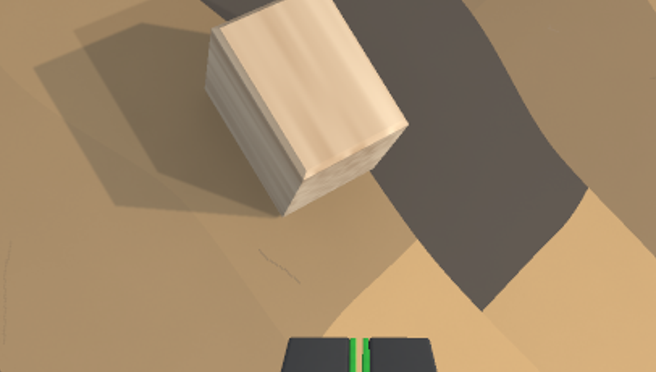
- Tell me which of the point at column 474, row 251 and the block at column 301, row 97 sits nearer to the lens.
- The block at column 301, row 97.
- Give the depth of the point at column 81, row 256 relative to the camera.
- 18.4 cm.
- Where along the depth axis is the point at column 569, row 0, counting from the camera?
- 23.6 cm.
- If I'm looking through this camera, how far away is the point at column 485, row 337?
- 19.8 cm.
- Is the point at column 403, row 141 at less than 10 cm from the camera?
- No.
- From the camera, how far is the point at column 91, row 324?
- 17.9 cm.
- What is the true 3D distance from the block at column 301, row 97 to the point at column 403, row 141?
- 4.9 cm.
